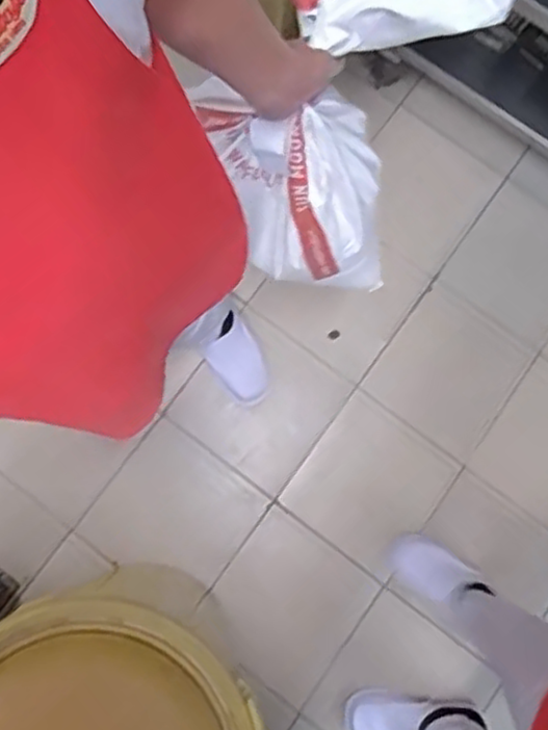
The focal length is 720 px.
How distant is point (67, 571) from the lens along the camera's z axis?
147.6 centimetres

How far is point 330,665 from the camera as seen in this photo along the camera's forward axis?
56.25 inches

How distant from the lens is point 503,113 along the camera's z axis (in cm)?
142.3

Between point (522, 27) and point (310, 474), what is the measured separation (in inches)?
37.57

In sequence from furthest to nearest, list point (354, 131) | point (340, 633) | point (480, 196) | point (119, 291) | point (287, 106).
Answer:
point (480, 196) > point (340, 633) > point (354, 131) > point (287, 106) > point (119, 291)

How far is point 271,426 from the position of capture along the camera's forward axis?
1.536 m

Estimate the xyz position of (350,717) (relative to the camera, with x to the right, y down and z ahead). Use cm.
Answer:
(14.6, 66.6, 143.7)

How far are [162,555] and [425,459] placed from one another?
57.2 centimetres

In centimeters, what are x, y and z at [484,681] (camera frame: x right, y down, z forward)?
(41.2, 61.8, 148.1)

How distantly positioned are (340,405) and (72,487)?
583 millimetres

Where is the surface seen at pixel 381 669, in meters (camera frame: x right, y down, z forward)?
(0.210, 0.595, 1.480)

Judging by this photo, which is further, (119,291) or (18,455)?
(18,455)

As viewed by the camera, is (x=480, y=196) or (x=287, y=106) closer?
(x=287, y=106)

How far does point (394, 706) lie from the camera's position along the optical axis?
1.456 meters

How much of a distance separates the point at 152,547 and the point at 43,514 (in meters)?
0.232

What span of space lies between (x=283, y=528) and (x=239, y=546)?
0.313 feet

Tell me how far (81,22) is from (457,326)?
139.1 centimetres

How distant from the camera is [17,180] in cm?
32.2

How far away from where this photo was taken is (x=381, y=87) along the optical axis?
1630 millimetres

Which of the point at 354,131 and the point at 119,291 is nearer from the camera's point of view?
the point at 119,291

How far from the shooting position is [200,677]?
0.975 meters

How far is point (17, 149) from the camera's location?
11.99 inches

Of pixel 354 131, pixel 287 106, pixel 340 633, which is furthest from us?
pixel 340 633
